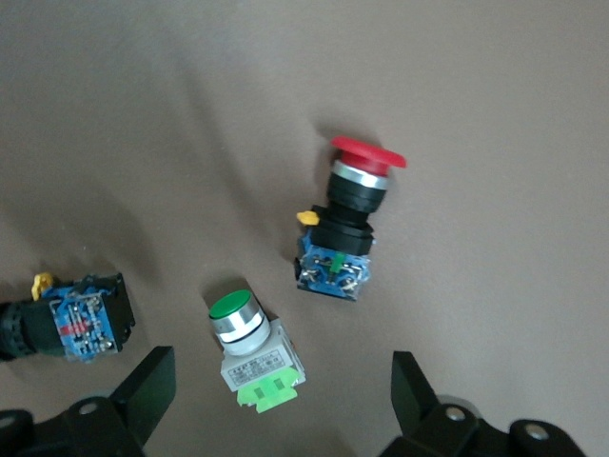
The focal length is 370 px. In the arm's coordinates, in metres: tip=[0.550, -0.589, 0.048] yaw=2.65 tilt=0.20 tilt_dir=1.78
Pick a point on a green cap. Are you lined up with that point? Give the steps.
Green cap: pixel (238, 299)
Where the gripper would land: (280, 335)
Offset right in the picture ≈ -0.022 m
Offset up in the picture ≈ 0.019 m
Picture right, in the arm's axes = (cos(yaw), sin(yaw)) = (cos(2.65), sin(2.65)) = (-0.882, 0.472)
Picture up, in the arm's axes = (-sin(yaw), cos(yaw)) = (-0.472, -0.882)
Move = offset right × picture right + offset up × picture up = -0.022 × (-0.882, 0.472) + 0.019 × (-0.472, -0.882) = (0.010, -0.027) m
New position = tip + move = (0.550, -0.589) + (0.010, -0.027) = (0.560, -0.616) m
Length of the move = √(0.010² + (-0.027)²) = 0.029 m
Lined up (within 0.02 m)? 0.029 ≥ 0.02, so no
